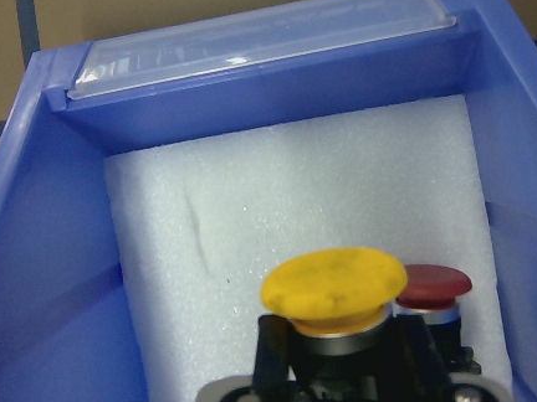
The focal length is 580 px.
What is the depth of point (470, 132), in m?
0.27
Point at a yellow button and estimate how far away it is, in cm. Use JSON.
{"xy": [337, 289], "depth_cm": 14.9}
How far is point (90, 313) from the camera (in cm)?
24.6
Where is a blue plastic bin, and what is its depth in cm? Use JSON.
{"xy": [36, 351], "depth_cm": 20.6}
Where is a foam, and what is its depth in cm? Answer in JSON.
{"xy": [210, 211], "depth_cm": 27.5}
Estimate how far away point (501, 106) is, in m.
0.22
